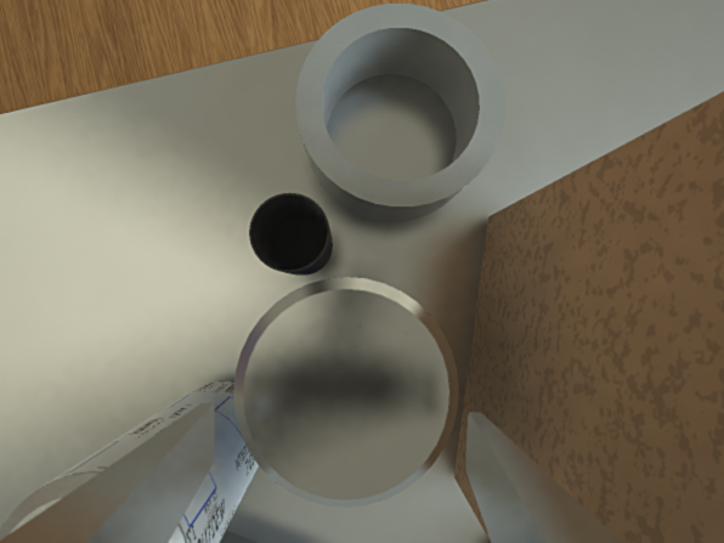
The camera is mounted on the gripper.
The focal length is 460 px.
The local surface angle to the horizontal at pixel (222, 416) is 90 deg.
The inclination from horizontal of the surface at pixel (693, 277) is 90 deg.
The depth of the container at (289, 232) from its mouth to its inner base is 5 cm.
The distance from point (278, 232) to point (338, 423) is 13 cm.
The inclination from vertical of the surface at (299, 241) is 90 deg.
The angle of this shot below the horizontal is 87 deg.
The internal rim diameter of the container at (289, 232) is 3 cm.
